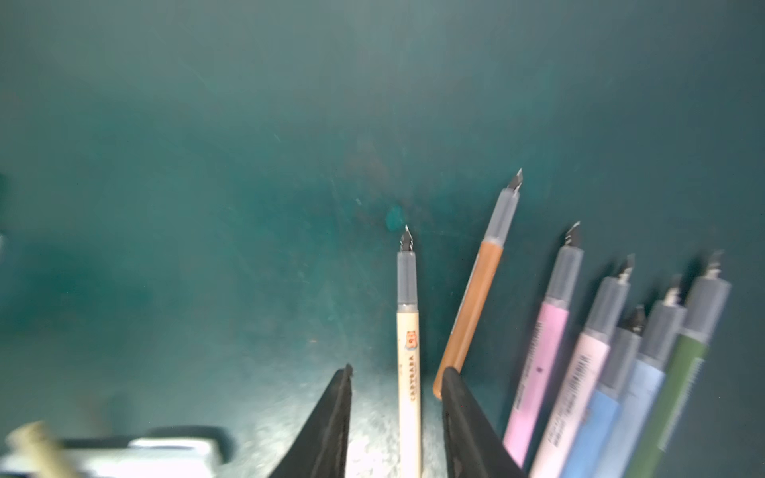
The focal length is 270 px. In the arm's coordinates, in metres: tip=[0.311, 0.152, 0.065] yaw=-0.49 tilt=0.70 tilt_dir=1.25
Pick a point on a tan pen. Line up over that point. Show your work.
Tan pen: pixel (492, 244)
Spot straight below the gripper: (406, 355)
Offset right in the picture: about 0.048 m
Offset up in the picture: about 0.053 m
Picture right, in the arm's axes = (cos(yaw), sin(yaw)) = (cos(-0.49), sin(-0.49)) = (0.882, -0.471)
Picture up, in the arm's axes = (-sin(yaw), cos(yaw)) = (0.471, 0.882)
Move = offset right * picture right + offset up * picture up = 0.048 * (0.882, -0.471) + 0.053 * (0.471, 0.882) = (0.067, 0.024) m
Target = tip + move = (0.311, 0.152) + (0.067, 0.024) = (0.378, 0.176) m
Distance to move = sqrt(0.067^2 + 0.024^2) = 0.071 m
Already lined up (within 0.02 m)? 0.071 >= 0.02, so no
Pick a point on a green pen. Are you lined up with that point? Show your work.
Green pen: pixel (707, 296)
Spot straight below the gripper: (406, 355)
Offset right in the picture: about 0.147 m
Offset up in the picture: about 0.026 m
Picture right, in the arm's axes = (cos(yaw), sin(yaw)) = (cos(-0.49), sin(-0.49)) = (0.882, -0.471)
Picture up, in the arm's axes = (-sin(yaw), cos(yaw)) = (0.471, 0.882)
Move = offset right * picture right + offset up * picture up = 0.147 * (0.882, -0.471) + 0.026 * (0.471, 0.882) = (0.142, -0.046) m
Target = tip + move = (0.311, 0.152) + (0.142, -0.046) = (0.453, 0.106) m
Distance to move = sqrt(0.142^2 + (-0.046)^2) = 0.149 m
Lined up (within 0.02 m)? 0.149 >= 0.02, so no
